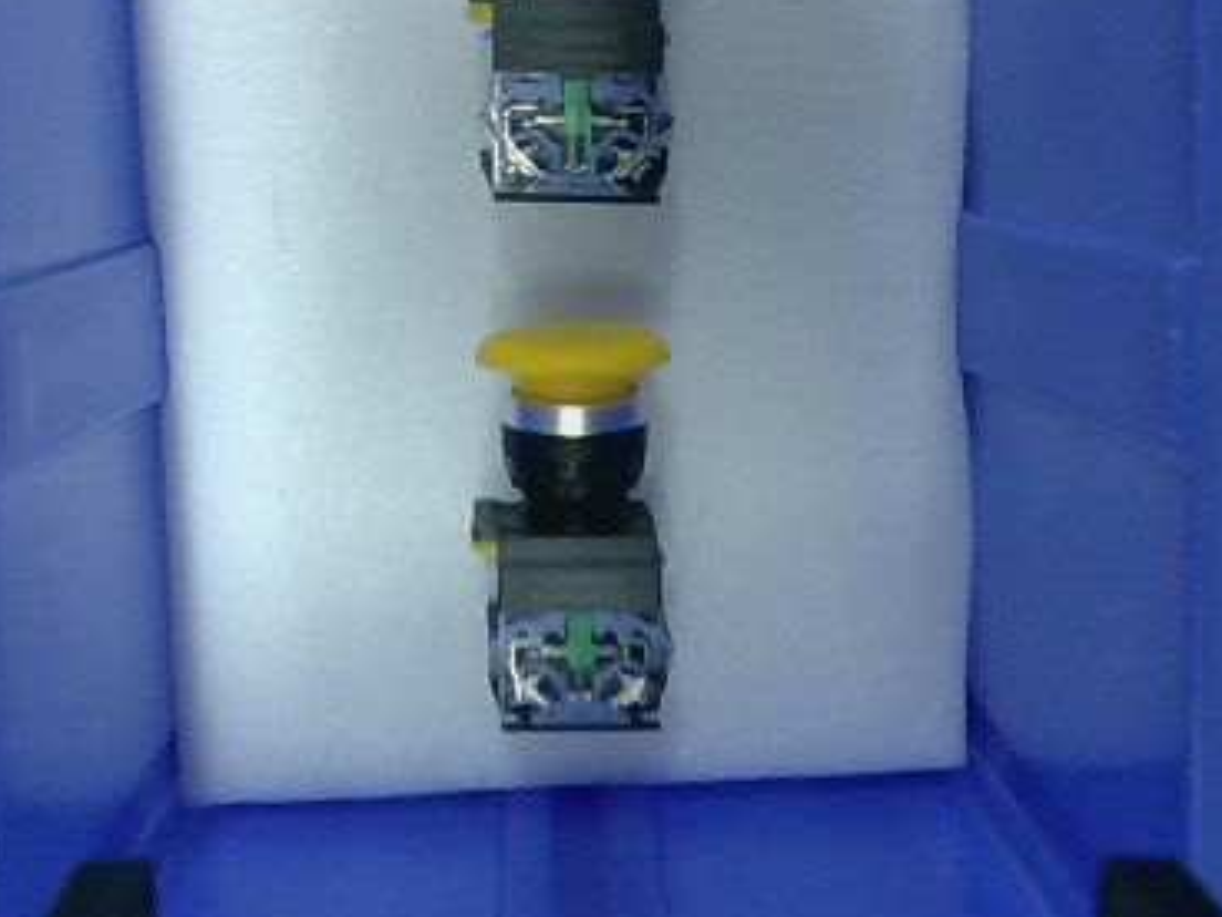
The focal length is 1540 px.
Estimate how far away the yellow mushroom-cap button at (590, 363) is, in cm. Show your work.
Real span ≈ 3.3 cm
Endpoints: (483, 363), (662, 363)
Span in pixels = 662 - 483 = 179 px
Depth = focal length * real span / span in pixels = 1540 * 3.3 / 179 = 28.4 cm
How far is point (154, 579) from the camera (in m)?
0.30
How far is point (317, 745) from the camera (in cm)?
31.0
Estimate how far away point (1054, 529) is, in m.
0.27
